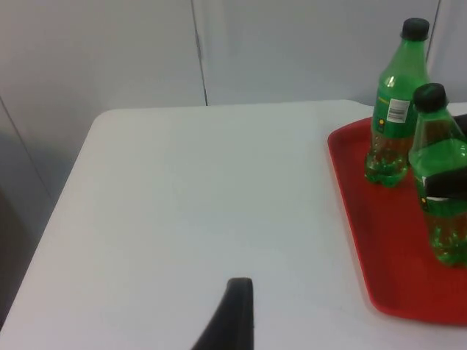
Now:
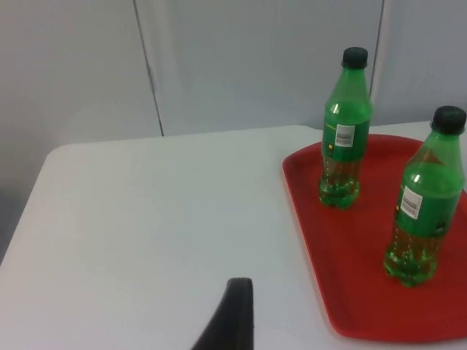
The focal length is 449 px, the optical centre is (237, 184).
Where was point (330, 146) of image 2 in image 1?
[381, 121]
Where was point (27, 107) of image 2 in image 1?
[77, 71]
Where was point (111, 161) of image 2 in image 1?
[156, 128]
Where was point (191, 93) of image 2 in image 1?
[238, 63]
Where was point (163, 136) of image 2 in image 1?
[207, 105]
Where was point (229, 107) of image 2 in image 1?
[276, 79]
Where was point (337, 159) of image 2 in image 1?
[387, 135]
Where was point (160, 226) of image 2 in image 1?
[202, 195]
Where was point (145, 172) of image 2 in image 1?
[189, 141]
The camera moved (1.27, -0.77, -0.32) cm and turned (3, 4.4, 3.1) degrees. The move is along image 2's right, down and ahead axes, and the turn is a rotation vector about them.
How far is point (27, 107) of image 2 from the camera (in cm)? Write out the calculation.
Match in image 1: (77, 71)
Lens distortion: small
With the camera's turn undone = (77, 71) rotated by (-3, -4.4, -3.1) degrees = (34, 102)
Disparity in x = 34 - 27 = 7 px, too small to triangulate
Depth ≈ 80.4 cm
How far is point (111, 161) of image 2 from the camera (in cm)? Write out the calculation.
Match in image 1: (156, 128)
Lens distortion: small
With the camera's turn undone = (156, 128) rotated by (-3, -4.4, -3.1) degrees = (118, 156)
Disparity in x = 118 - 111 = 7 px, too small to triangulate
Depth ≈ 81.7 cm
